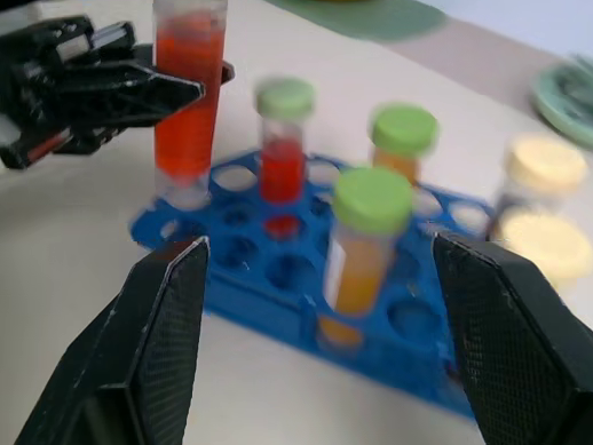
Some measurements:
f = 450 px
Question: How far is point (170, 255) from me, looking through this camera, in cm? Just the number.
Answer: 8.4

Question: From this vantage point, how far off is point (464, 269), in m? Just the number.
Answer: 0.088

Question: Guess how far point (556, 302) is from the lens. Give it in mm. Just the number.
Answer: 70

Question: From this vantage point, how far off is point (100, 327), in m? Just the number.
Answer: 0.066

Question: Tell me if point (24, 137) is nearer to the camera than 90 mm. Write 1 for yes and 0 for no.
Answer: 0

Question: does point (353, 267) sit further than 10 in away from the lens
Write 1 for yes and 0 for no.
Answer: 0

